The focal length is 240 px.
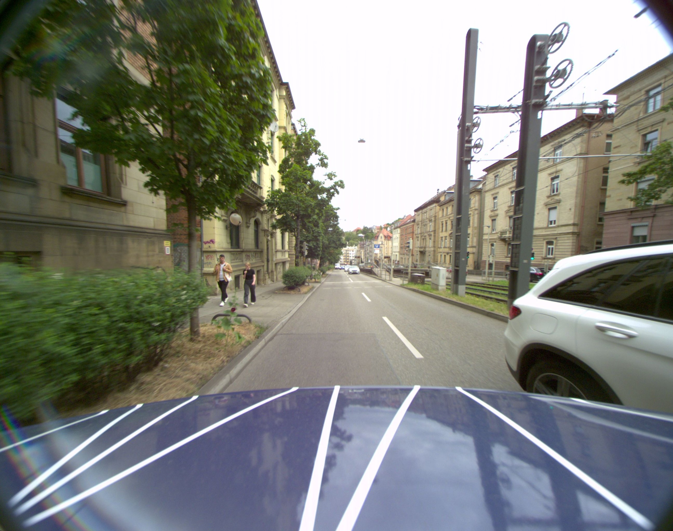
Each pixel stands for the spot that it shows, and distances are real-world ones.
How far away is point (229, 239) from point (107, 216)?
615 centimetres

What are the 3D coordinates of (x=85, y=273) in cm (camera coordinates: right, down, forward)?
(-542, 11, 507)

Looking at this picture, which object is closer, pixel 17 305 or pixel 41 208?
pixel 17 305

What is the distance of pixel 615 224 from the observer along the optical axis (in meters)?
19.9

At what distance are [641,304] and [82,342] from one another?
379 centimetres

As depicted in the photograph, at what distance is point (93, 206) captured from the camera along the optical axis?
501cm

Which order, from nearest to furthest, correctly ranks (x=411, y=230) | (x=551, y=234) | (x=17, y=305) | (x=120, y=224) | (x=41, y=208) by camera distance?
(x=17, y=305), (x=41, y=208), (x=120, y=224), (x=551, y=234), (x=411, y=230)

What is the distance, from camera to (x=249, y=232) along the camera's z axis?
1394 centimetres

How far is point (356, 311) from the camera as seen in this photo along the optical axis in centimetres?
865

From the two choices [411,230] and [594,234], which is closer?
[594,234]

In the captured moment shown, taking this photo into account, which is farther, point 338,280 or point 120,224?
point 338,280

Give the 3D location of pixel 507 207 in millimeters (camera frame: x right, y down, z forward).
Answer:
(23568, -8413, 32824)

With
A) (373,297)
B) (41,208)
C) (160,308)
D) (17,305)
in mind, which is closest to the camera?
(17,305)

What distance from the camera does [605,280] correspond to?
1.75 metres

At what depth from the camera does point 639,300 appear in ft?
4.83

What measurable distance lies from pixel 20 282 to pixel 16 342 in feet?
14.0

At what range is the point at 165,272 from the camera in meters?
7.01

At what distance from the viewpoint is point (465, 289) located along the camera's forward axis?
3.56 meters

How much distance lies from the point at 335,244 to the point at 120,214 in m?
26.2

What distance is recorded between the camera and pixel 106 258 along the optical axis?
5299 millimetres

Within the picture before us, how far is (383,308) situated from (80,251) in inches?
330

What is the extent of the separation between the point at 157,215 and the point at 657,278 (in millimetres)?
9241

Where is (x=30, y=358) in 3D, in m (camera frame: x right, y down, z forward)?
(-1.88, 0.55, 1.45)
